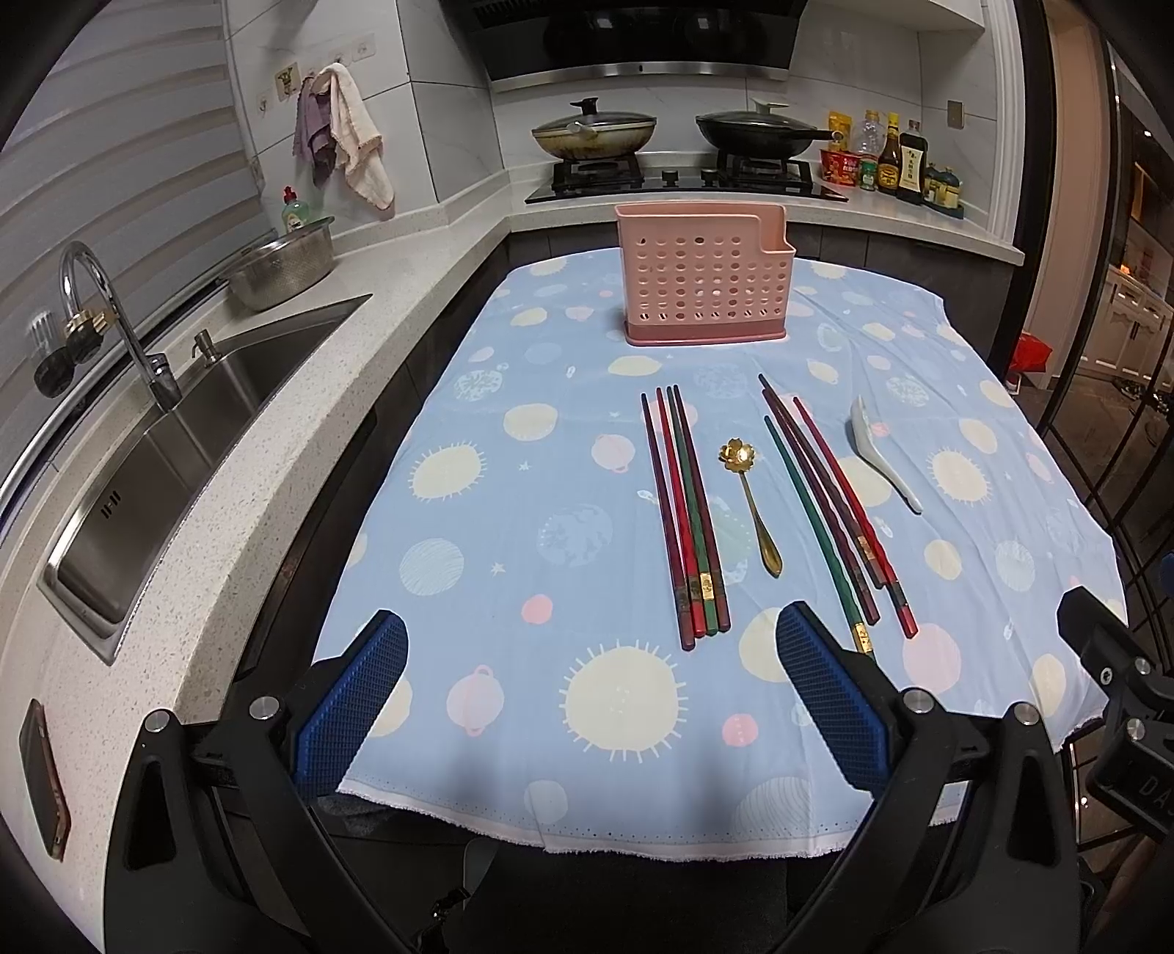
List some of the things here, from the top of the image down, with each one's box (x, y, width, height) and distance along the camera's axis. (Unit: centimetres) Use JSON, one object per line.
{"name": "sauce bottle", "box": [877, 112, 24, 84], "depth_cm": 85.9}
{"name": "black gas stove", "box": [526, 152, 322, 51], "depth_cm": 97.0}
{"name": "pink plastic basket", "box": [616, 201, 179, 144], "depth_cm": 40.8}
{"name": "wooden chopstick", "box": [759, 374, 127, 215], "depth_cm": 28.2}
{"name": "wooden chopstick", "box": [763, 390, 117, 235], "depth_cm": 33.4}
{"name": "wooden chopstick", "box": [641, 393, 54, 259], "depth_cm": 25.6}
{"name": "white ceramic spoon", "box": [851, 396, 71, 119], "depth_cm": 32.4}
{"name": "wooden chopstick", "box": [793, 397, 125, 241], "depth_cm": 22.5}
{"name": "wooden chopstick", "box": [764, 417, 109, 239], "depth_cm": 21.9}
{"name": "gold flower spoon", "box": [719, 438, 64, 140], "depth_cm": 32.8}

